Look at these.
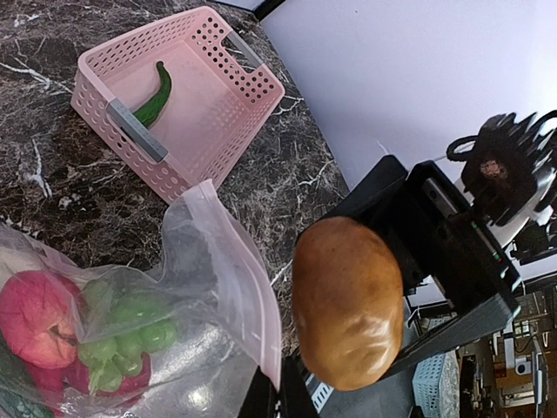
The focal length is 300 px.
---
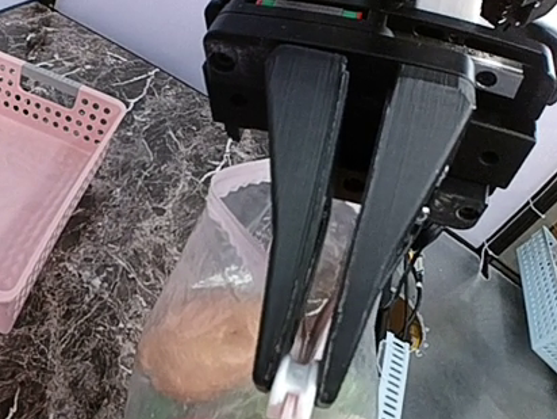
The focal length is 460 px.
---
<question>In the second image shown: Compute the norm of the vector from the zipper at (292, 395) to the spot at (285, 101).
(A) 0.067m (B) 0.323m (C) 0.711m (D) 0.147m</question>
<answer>A</answer>
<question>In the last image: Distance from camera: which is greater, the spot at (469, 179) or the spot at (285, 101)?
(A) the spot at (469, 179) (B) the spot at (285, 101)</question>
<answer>A</answer>
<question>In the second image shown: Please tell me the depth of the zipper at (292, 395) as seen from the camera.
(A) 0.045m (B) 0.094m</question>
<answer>B</answer>
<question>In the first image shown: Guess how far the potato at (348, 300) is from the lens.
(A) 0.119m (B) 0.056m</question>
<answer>A</answer>
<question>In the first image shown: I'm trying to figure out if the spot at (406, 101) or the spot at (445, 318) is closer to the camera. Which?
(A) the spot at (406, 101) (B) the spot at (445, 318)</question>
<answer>A</answer>
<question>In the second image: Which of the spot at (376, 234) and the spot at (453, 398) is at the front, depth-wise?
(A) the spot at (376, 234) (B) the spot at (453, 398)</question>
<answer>A</answer>
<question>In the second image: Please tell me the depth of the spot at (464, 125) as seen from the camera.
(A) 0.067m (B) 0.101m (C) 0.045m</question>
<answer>B</answer>
